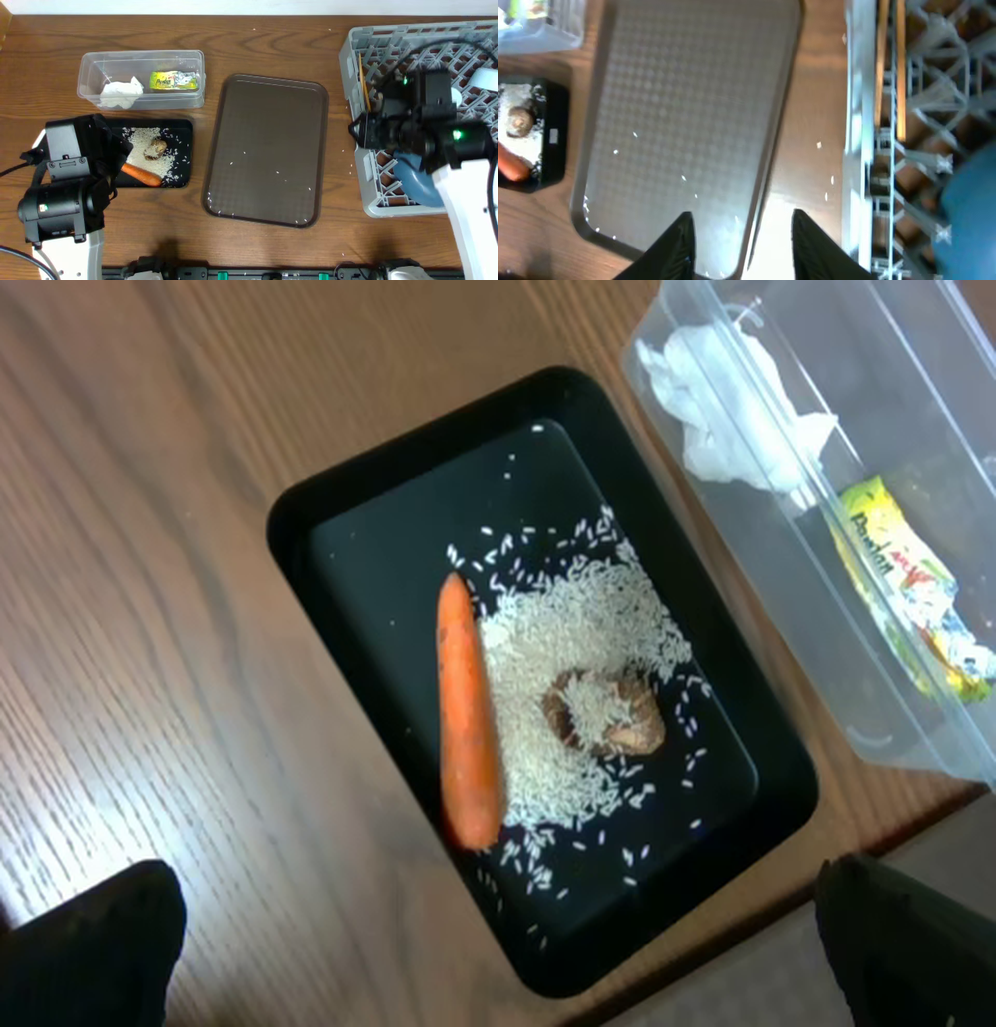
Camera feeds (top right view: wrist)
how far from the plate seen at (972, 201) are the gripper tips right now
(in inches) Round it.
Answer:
7 inches
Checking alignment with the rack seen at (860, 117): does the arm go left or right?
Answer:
Right
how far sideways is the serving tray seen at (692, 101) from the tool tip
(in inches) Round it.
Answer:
Left 3 inches
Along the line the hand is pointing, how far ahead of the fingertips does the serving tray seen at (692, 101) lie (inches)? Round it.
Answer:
11 inches
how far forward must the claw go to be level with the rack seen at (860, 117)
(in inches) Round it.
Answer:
5 inches
